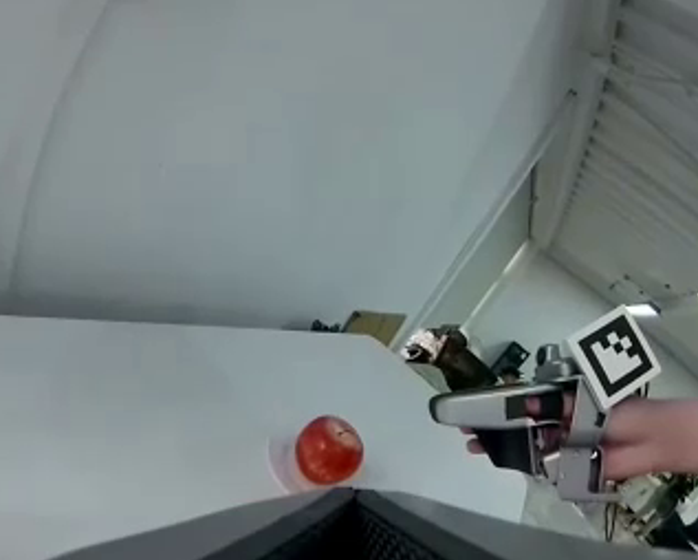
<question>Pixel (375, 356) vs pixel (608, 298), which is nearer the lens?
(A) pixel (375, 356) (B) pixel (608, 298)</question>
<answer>A</answer>
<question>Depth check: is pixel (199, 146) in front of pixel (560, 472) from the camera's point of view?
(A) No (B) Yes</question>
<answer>A</answer>
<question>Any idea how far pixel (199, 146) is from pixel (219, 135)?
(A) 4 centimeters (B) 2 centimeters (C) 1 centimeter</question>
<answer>A</answer>
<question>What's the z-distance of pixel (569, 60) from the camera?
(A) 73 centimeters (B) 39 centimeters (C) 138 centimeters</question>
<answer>C</answer>
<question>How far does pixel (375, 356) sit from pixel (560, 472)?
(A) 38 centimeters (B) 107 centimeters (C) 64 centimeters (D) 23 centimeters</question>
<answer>C</answer>
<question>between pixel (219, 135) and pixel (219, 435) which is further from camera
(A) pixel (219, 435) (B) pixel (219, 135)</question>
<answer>B</answer>
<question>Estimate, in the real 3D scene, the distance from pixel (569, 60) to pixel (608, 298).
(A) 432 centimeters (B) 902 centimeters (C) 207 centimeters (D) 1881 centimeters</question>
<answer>A</answer>
